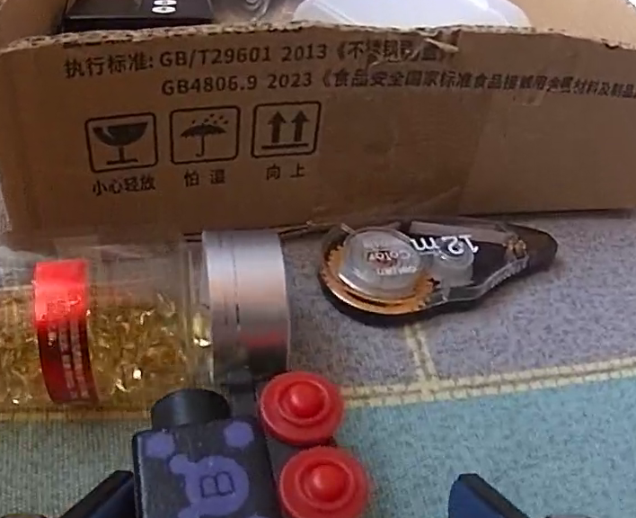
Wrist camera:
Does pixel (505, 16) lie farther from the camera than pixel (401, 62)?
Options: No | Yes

Yes

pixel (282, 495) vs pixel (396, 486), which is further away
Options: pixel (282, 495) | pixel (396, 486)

pixel (396, 486)

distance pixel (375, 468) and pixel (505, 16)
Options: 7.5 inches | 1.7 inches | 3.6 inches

7.5 inches

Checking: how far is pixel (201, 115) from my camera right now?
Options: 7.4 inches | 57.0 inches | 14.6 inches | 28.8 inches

7.4 inches

